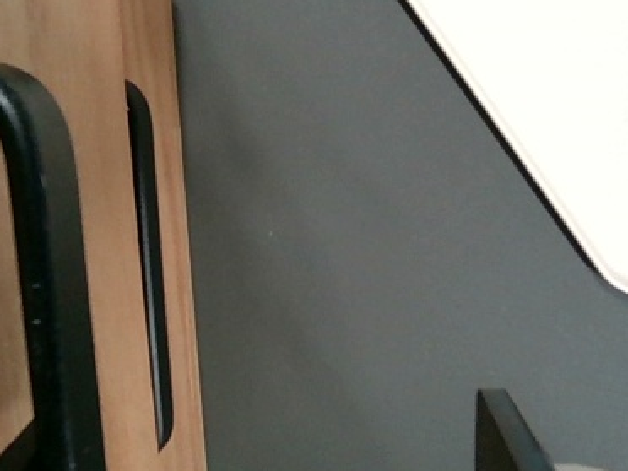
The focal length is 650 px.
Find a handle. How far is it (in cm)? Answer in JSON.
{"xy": [144, 154], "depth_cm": 27.2}
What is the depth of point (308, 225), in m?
0.396
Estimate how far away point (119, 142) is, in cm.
23.5
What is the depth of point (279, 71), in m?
0.385
